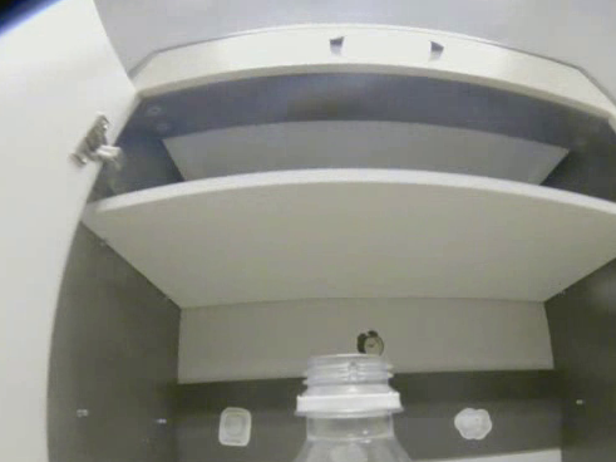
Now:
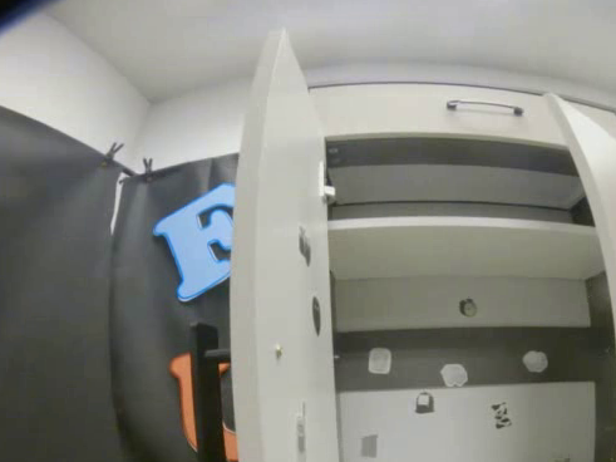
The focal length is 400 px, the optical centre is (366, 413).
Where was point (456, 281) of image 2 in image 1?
[352, 307]
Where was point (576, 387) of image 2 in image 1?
[532, 458]
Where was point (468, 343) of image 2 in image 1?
hidden
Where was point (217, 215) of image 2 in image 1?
hidden
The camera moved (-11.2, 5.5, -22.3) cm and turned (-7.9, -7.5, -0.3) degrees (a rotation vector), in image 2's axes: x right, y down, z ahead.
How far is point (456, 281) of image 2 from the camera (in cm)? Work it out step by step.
Match in image 1: (352, 307)
Lens distortion: too large to triangulate
Depth by eye ≈ 64.8 cm
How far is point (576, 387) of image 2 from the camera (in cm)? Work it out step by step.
Match in image 1: (532, 458)
Lens distortion: too large to triangulate
Depth by eye ≈ 66.1 cm
